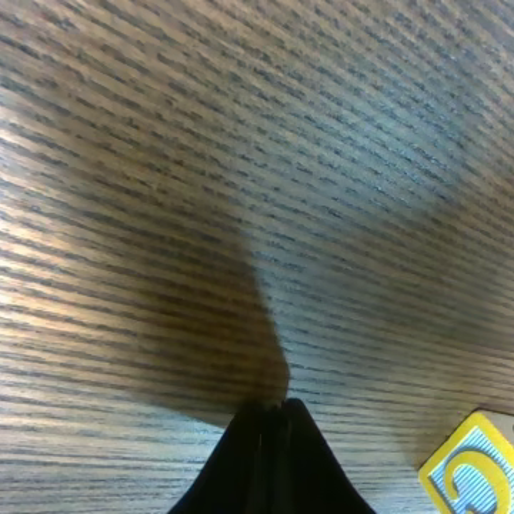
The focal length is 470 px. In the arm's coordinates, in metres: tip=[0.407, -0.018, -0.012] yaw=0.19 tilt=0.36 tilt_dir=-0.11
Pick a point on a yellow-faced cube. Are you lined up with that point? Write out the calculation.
Yellow-faced cube: at (489, 471)
Spot straight below the gripper: (265, 407)
Offset right in the picture ≈ 0.056 m
Offset up in the picture ≈ -0.030 m
Picture right, in the arm's axes = (cos(yaw), sin(yaw)) = (cos(0.19), sin(0.19)) = (0.982, 0.189)
Picture up, in the arm's axes = (-sin(yaw), cos(yaw)) = (-0.189, 0.982)
Move = offset right · picture right + offset up · picture up = 0.056 · (0.982, 0.189) + (-0.030) · (-0.189, 0.982) = (0.061, -0.019) m
Goal = tip + move = (0.407, -0.018) + (0.061, -0.019) = (0.468, -0.037) m
Length of the move = √(0.061² + (-0.019)²) = 0.064 m
Lined up (within 0.02 m)? 0.064 ≥ 0.02, so no
